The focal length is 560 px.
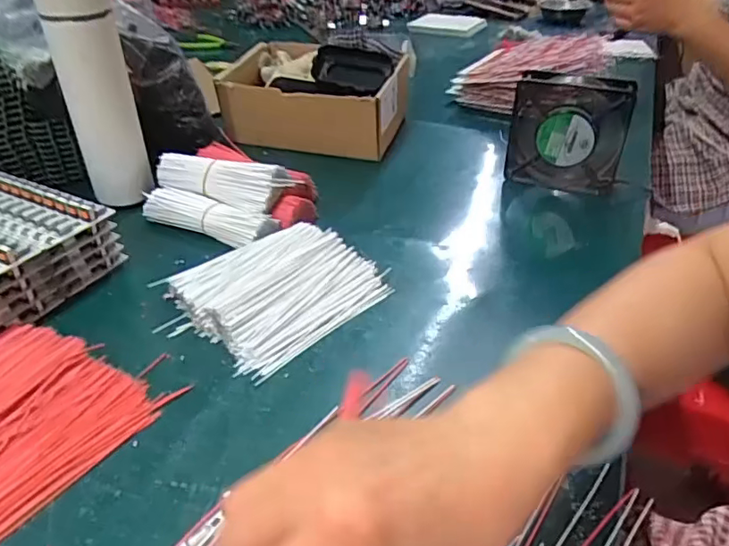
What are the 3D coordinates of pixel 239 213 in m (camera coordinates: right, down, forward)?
(-0.123, -0.059, 0.557)

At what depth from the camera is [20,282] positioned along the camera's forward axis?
44.7 cm

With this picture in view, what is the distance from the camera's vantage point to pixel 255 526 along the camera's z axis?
21.6cm

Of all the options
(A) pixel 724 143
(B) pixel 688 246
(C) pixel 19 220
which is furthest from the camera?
(A) pixel 724 143

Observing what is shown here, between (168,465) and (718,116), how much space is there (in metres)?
1.083

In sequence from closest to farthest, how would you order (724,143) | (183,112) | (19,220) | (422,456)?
1. (422,456)
2. (19,220)
3. (183,112)
4. (724,143)

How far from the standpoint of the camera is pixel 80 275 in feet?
1.658

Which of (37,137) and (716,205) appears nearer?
(37,137)

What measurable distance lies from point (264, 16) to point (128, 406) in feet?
3.929

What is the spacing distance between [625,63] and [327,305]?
0.845 m

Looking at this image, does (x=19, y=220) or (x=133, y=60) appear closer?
(x=19, y=220)

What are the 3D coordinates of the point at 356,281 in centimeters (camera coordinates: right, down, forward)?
(-0.7, 0.8, 50.2)

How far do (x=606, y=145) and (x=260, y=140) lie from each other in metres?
0.435

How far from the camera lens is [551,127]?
0.612 metres

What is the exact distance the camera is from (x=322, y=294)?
1.602 feet

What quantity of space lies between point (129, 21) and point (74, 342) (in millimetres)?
383

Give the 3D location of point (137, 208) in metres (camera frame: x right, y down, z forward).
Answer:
(-0.249, -0.071, 0.618)

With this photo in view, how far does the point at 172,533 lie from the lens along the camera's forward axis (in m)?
0.317

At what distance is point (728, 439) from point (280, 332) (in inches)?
23.18

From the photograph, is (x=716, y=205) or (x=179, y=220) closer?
(x=179, y=220)

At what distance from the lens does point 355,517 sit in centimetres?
19.0

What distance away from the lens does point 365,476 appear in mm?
202

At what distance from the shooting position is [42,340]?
1.376 ft
